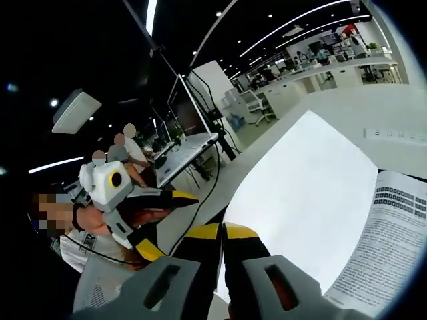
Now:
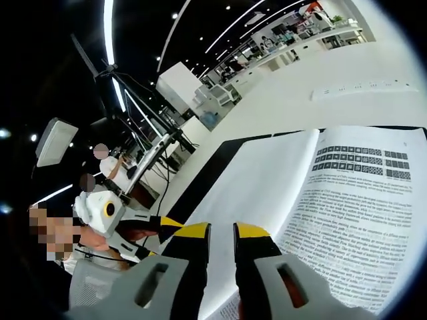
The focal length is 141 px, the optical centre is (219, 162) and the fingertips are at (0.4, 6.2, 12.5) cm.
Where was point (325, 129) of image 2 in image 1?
[382, 170]
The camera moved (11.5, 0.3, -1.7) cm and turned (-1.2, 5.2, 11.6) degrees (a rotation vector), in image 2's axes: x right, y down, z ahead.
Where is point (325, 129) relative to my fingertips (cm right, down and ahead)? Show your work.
Same point in image 1: (382, 170)
Lens distortion: too large to triangulate
Depth by eye: about 15.3 cm
Right of the camera: about 15.1 cm
Down from the camera: about -4.7 cm
From the fingertips = (right, down, depth) - fingertips = (15.1, -4.7, 15.3) - (0.4, 6.2, 12.5) = (14.7, -10.9, 2.8) cm
Between the fingers? no
